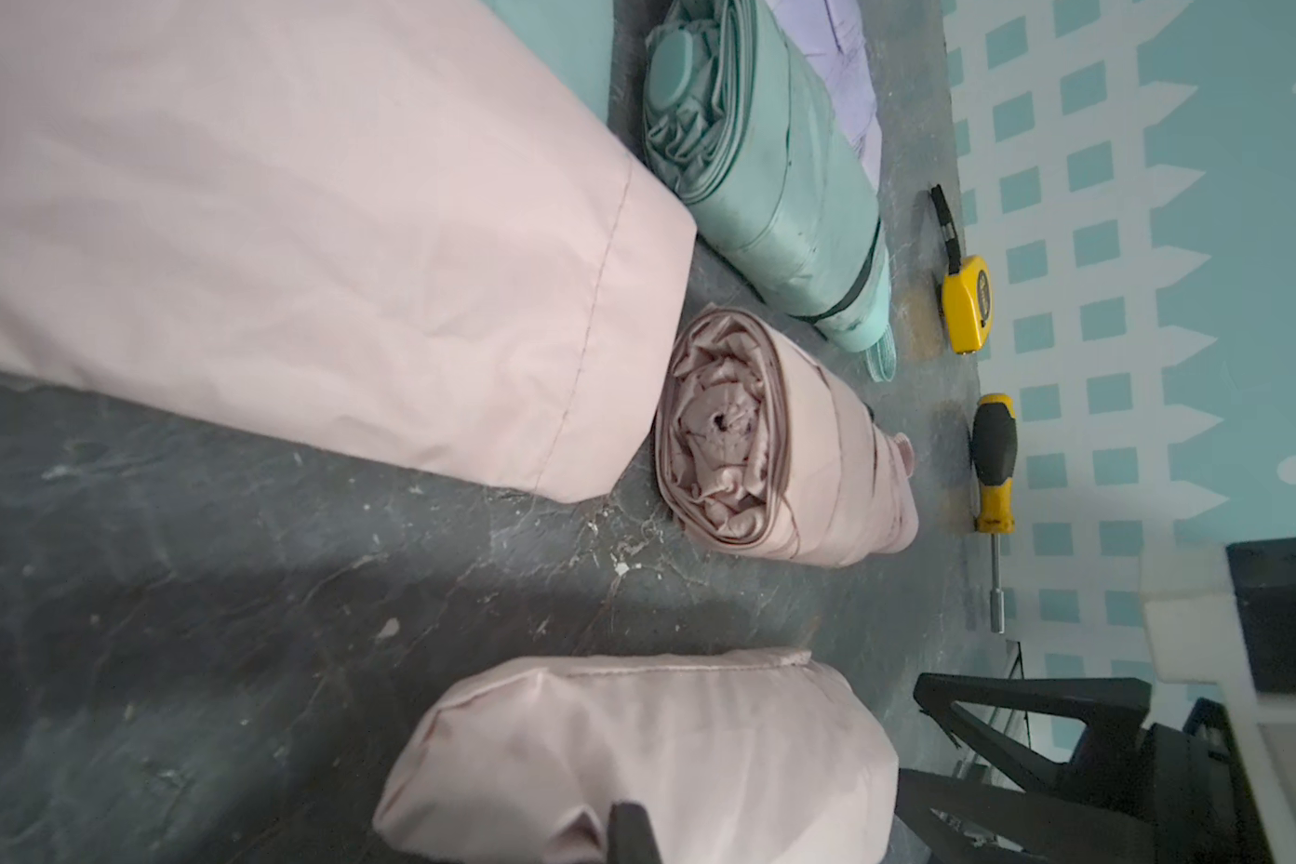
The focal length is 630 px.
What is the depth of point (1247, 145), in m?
0.47
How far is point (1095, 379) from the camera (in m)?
0.55
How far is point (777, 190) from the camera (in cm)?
18.8
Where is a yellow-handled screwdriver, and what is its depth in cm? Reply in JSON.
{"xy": [993, 420], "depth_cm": 49.6}
